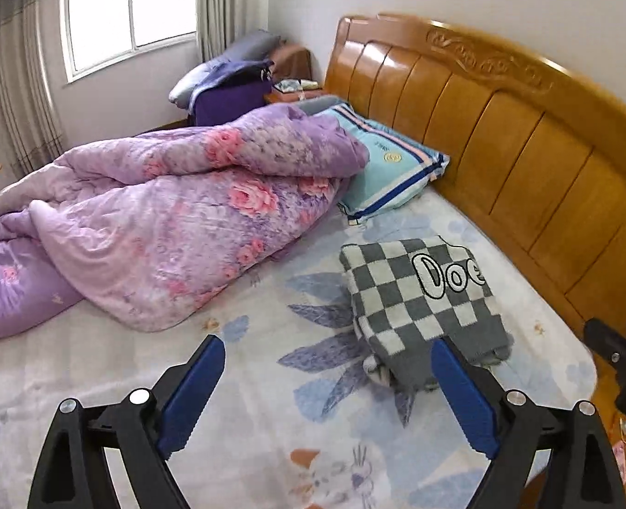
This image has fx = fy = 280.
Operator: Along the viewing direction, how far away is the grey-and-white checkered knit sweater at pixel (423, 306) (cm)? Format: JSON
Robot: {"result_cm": 50.0}
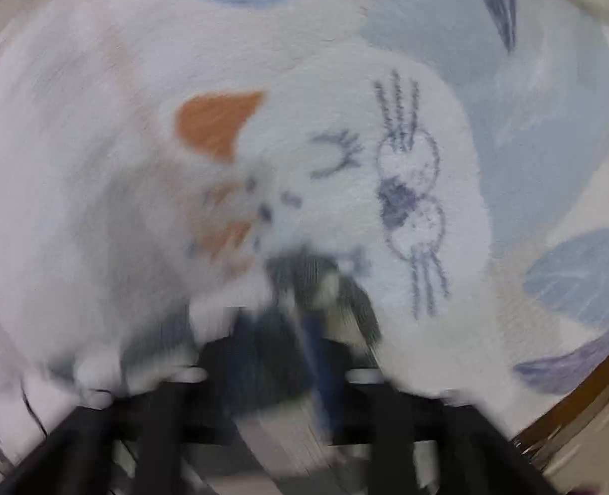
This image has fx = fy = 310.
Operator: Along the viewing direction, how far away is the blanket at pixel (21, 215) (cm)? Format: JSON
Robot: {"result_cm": 12.1}
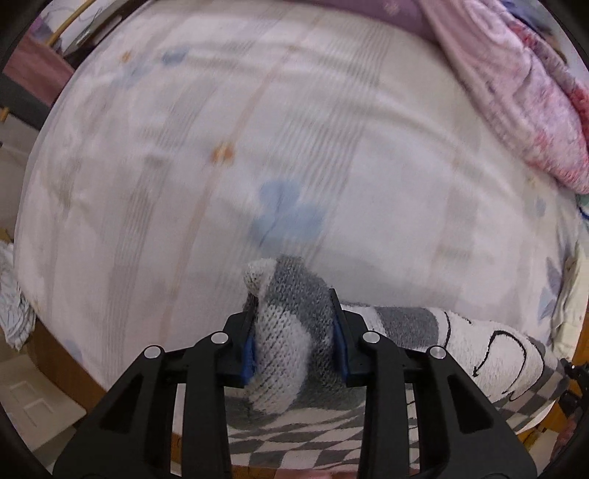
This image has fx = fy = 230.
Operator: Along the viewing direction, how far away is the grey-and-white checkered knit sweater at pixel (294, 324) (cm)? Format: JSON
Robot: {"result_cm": 8.7}
